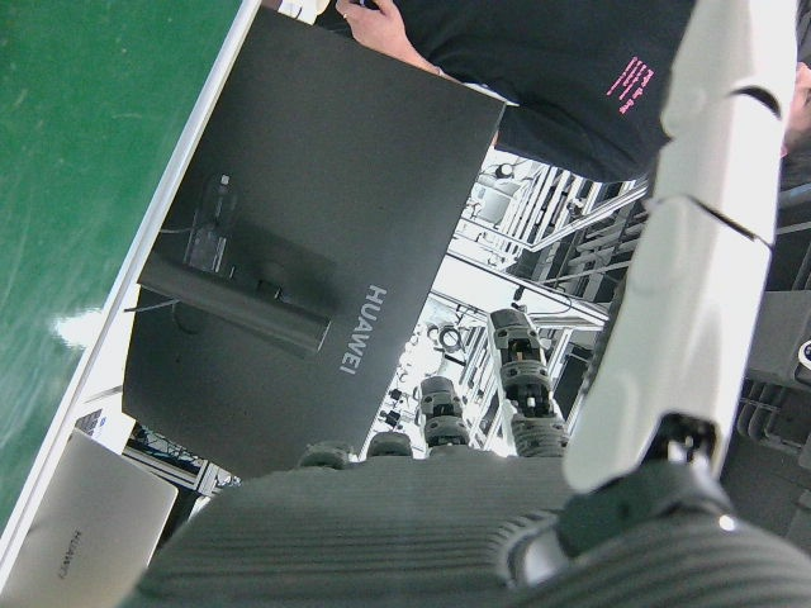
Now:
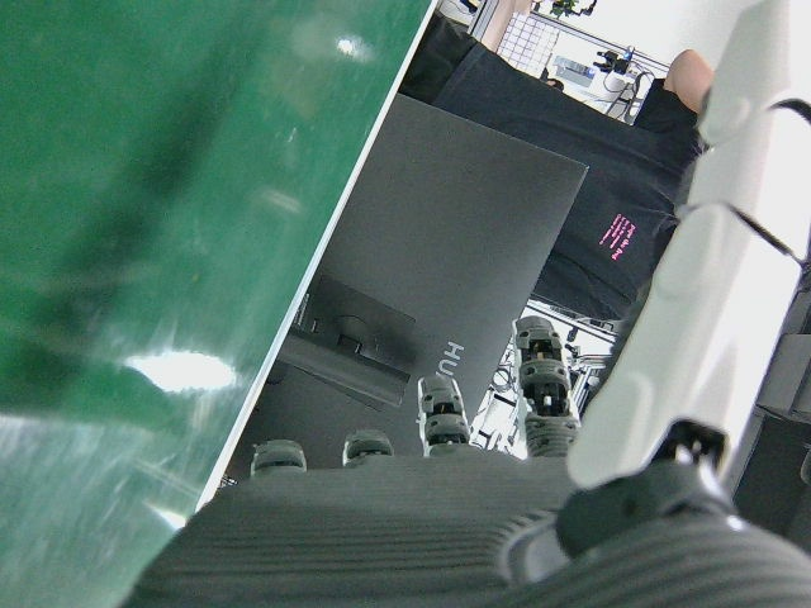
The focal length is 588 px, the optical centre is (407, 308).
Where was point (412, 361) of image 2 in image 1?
[333, 306]
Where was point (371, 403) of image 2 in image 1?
[294, 351]
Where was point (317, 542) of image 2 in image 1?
on the gripper
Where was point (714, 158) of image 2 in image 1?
on the gripper
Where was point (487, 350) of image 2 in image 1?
[410, 293]
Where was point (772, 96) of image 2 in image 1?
moved
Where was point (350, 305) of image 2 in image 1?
[267, 250]
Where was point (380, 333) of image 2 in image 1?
[300, 278]
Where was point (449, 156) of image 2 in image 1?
[364, 89]
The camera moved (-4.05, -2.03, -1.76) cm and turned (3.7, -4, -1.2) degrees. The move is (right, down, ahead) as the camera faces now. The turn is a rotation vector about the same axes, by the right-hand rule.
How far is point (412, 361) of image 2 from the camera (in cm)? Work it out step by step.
In image 1: (333, 306)
Lens distortion: small
Without the rotation = (333, 306) rotated by (-3.7, 4, 1.2) degrees = (374, 343)
Shift in x = 374 − 412 = -38 px
Pixels from centre = 374 − 407 = -33 px
Depth = (focal length × move right − pixels from centre × move ahead) / shift = (588 × (-4.05) − (-33) × (-1.76)) / (-38) = (-2381.4 − 58.08) / (-38) = -2439.48 / (-38) = 64.2 cm
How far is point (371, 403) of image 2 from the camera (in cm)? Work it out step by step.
In image 1: (294, 351)
Lens distortion: small
Without the rotation = (294, 351) rotated by (-3.7, 4, 1.2) degrees = (334, 387)
Shift in x = 334 − 371 = -37 px
Pixels from centre = 334 − 407 = -73 px
Depth = (focal length × move right − pixels from centre × move ahead) / shift = (588 × (-4.05) − (-73) × (-1.76)) / (-37) = (-2381.4 − 128.48) / (-37) = -2509.88 / (-37) = 67.8 cm
